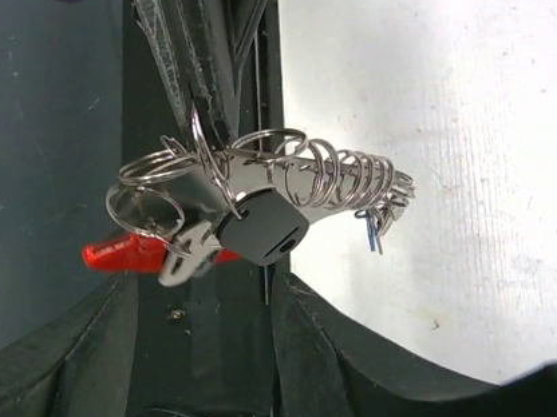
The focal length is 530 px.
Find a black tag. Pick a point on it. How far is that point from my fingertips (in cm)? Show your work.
Where the fingertips would meet: at (202, 283), depth ≈ 14.9 cm
Black tag: at (271, 229), depth ≈ 14.6 cm
Ahead = object depth − fingertip depth = 14.6 − 14.9 = -0.3 cm
Right of the fingertips ≈ 1.9 cm
Down from the fingertips ≈ -1.5 cm
Total distance = √(ahead² + right² + down²) = √((-0.3)² + 1.9² + (-1.5)²) = 2.4 cm
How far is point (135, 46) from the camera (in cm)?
52.1
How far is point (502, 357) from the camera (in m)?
0.36
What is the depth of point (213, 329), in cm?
44.6
